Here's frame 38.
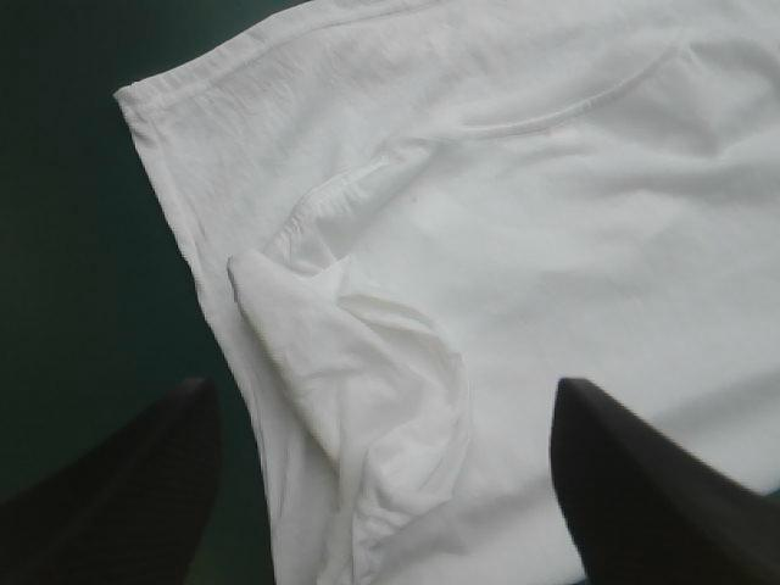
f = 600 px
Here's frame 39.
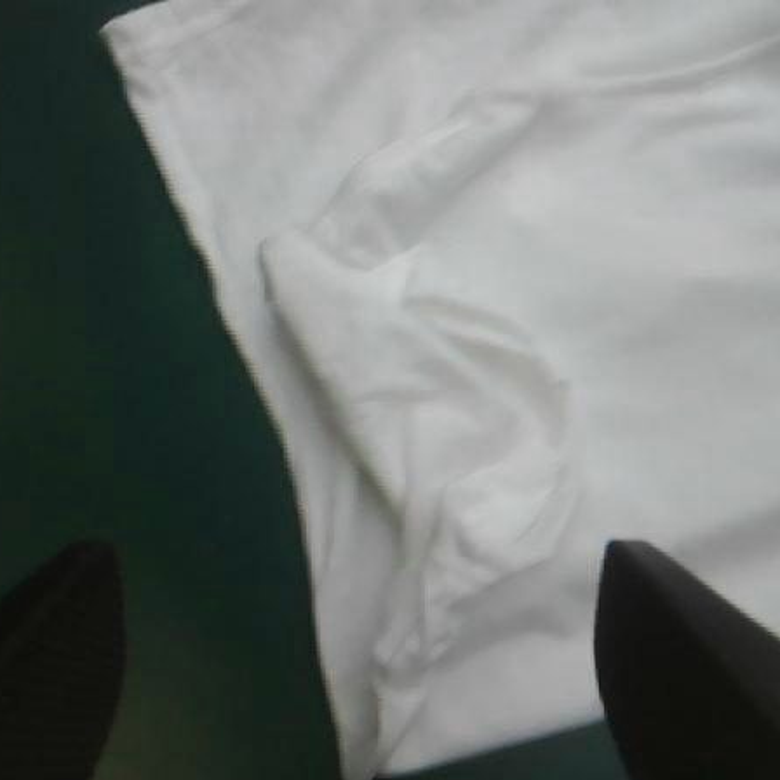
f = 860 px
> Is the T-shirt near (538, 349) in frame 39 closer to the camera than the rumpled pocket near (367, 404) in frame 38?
nope
